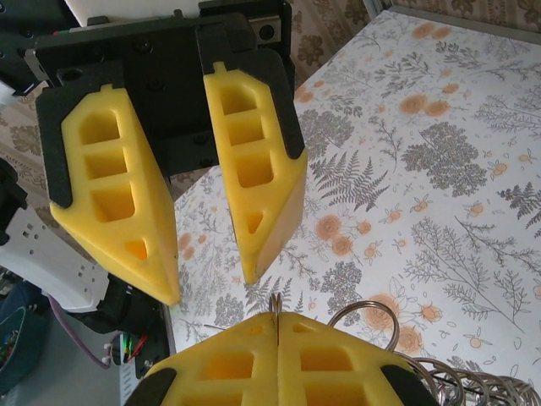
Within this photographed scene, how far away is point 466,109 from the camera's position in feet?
1.51

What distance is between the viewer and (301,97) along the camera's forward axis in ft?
2.33

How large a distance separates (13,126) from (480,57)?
2.725ft

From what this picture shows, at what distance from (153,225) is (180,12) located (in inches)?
3.87

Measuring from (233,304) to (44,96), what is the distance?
463 millimetres

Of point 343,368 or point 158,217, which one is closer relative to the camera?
point 343,368

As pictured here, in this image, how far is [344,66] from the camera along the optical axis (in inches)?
26.75

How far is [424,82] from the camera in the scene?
530 mm

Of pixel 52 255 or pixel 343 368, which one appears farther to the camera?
pixel 52 255

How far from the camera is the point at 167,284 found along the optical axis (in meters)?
0.09

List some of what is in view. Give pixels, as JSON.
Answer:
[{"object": "keyring", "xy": [363, 316]}]

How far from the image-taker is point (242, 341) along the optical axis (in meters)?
0.07

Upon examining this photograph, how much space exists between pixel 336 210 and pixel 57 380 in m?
0.69

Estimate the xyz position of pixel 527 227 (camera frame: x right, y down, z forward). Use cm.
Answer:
(26.9, 2.7, 34.4)

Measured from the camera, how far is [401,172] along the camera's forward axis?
1.537ft

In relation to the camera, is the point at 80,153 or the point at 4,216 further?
the point at 4,216

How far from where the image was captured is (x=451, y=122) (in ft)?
1.52

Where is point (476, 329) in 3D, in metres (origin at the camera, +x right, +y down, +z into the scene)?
(0.202, 0.126, 0.324)
